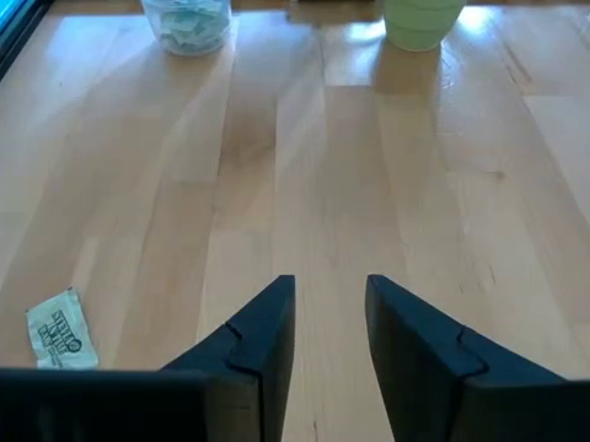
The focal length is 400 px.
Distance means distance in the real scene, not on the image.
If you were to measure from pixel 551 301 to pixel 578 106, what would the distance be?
0.22m

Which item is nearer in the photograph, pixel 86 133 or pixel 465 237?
pixel 465 237

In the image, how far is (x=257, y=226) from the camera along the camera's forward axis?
0.30 metres

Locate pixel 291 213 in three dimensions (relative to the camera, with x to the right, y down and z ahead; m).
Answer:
(-0.003, -0.006, 0.307)

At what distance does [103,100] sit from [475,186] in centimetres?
35.1

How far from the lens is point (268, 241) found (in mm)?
292

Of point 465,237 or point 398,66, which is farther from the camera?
point 398,66

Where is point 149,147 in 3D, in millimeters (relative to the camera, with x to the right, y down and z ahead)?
(-129, -64, 347)

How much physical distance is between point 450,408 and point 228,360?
35mm

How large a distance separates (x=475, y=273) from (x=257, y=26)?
363 millimetres

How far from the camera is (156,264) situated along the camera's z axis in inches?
11.00

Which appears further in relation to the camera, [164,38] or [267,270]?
[164,38]

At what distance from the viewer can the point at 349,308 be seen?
262mm

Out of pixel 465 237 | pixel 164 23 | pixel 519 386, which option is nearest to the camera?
pixel 519 386

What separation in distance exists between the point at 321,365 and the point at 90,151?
0.27m

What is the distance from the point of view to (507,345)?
0.819 ft

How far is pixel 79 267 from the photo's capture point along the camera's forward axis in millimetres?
277

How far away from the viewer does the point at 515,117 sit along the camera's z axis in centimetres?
37.3

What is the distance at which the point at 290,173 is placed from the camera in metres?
0.33

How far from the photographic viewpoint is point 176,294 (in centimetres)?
26.7

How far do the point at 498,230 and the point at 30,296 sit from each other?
0.34m

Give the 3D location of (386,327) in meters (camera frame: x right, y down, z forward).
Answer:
(0.020, 0.023, 0.085)

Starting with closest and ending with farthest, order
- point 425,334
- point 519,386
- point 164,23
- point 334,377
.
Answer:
point 519,386 < point 425,334 < point 334,377 < point 164,23
